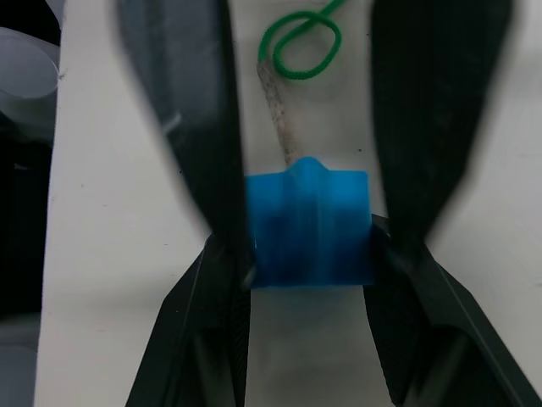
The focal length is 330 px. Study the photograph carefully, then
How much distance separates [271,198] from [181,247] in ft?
0.114

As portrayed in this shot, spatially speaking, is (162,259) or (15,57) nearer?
(162,259)

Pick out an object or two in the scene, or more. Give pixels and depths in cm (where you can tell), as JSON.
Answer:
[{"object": "lace", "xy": [298, 75]}, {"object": "blue block", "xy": [311, 227], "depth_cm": 7.6}]

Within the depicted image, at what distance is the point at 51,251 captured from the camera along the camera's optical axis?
10.2cm

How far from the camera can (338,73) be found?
0.113 meters

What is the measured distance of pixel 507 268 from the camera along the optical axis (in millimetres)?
87

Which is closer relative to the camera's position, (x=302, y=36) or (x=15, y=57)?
(x=302, y=36)

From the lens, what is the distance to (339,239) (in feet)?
0.252

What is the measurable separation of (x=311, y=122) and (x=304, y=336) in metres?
0.066

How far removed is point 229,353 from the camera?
0.212 feet

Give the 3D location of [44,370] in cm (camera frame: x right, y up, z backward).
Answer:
(-6.3, -4.8, -9.1)

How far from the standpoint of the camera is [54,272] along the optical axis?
100 millimetres

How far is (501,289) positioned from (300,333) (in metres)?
0.055

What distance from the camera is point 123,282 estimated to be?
0.097 meters

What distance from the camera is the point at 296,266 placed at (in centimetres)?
7.6

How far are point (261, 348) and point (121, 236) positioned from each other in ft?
0.178

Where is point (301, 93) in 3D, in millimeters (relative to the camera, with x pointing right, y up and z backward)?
(10, 36, -113)
